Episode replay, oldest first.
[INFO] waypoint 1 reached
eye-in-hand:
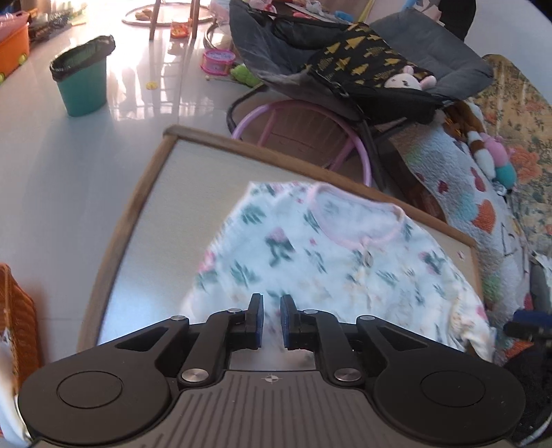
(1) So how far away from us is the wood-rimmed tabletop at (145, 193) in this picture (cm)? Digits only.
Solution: 22.1
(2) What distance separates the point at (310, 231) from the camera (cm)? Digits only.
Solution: 25.7
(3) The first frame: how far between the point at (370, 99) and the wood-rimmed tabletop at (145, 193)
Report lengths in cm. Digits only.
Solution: 51.4
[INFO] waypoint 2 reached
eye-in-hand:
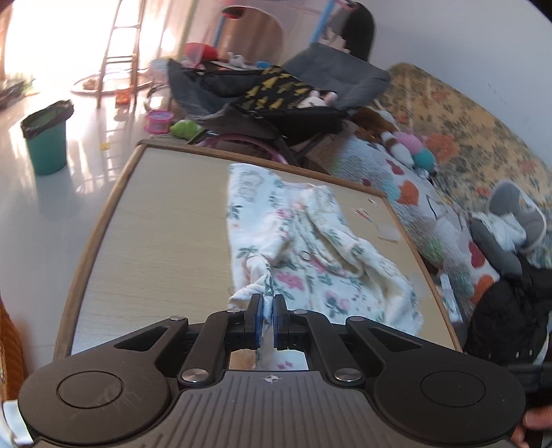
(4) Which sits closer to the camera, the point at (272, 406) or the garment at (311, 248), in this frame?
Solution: point at (272, 406)
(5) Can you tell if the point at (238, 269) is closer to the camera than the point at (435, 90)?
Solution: Yes.
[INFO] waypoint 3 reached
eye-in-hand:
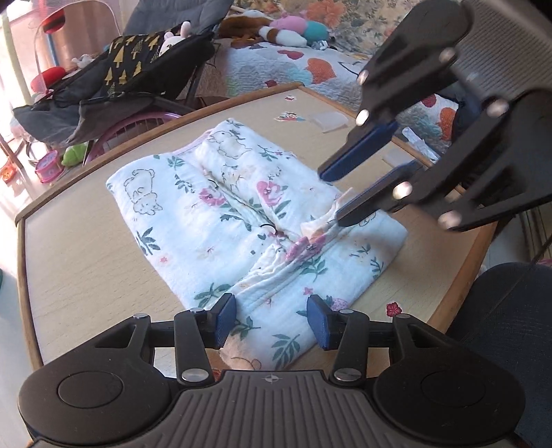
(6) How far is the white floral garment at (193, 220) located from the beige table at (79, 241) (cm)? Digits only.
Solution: 14.2
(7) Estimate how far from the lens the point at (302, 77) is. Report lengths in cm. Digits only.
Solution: 73.8
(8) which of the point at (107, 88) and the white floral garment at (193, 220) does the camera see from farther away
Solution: point at (107, 88)
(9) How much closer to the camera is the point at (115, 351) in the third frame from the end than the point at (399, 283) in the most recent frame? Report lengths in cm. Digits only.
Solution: 13.3
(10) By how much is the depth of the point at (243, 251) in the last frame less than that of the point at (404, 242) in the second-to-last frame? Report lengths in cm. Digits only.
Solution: 24.5
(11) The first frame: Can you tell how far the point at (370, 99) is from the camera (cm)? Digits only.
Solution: 49.4
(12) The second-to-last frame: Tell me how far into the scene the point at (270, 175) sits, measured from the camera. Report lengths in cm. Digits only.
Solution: 37.8
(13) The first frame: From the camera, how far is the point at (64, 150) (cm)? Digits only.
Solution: 67.4
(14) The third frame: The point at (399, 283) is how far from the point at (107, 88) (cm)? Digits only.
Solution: 110.6
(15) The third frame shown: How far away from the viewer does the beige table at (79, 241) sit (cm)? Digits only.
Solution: 21.2
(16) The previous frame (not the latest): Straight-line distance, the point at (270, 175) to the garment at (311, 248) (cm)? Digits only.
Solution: 13.0
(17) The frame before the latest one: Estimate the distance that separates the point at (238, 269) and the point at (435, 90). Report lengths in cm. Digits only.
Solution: 164.9
